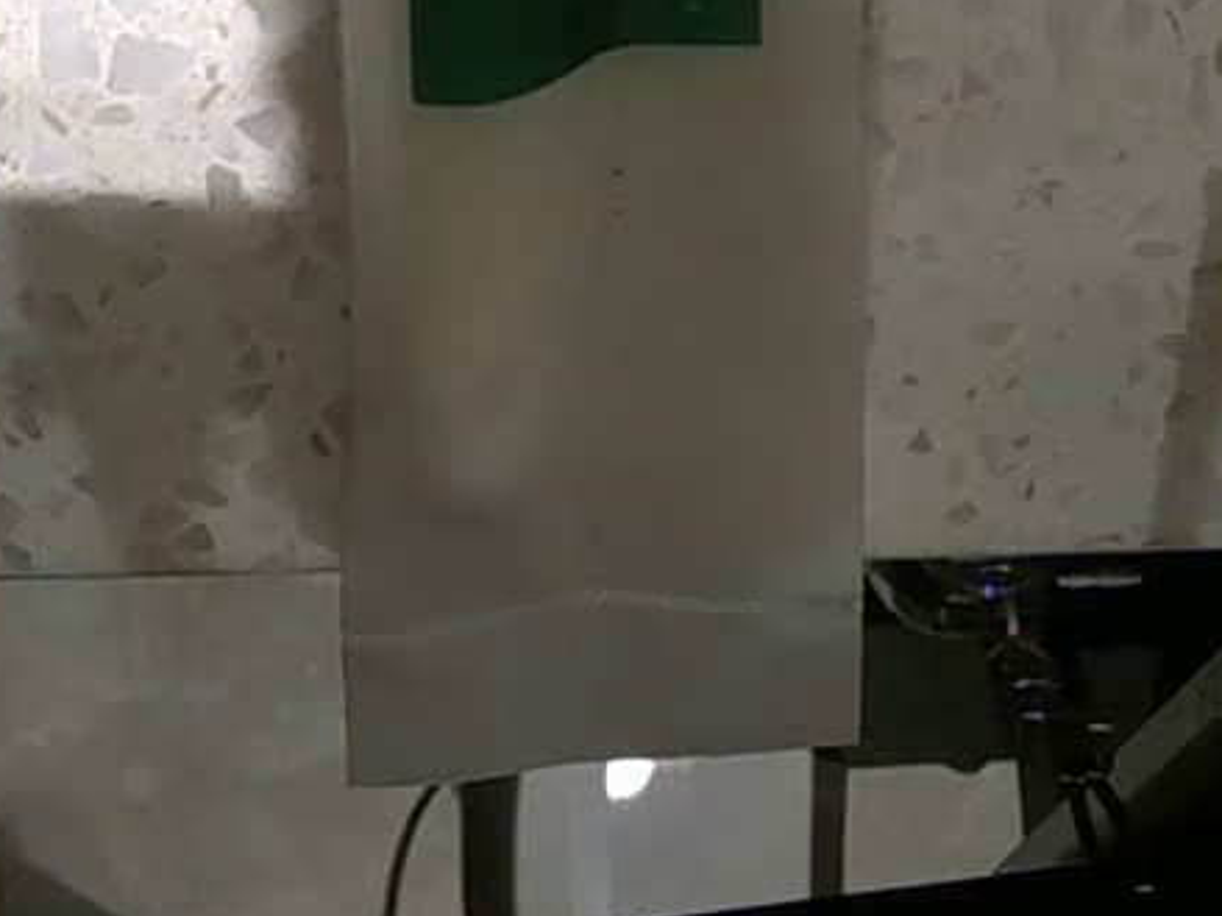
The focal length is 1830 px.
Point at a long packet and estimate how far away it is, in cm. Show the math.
Pixel: (588, 135)
Opposite edges: (346, 111), (869, 111)
Size in pixels = 869 − 346 = 523 px
Actual size ≈ 3.8 cm
Distance from the camera = focal length × actual size / size in pixels = 1830 × 3.8 / 523 = 13.3 cm
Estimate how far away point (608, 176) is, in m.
0.135
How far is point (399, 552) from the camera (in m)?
0.148
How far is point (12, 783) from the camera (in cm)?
119.6
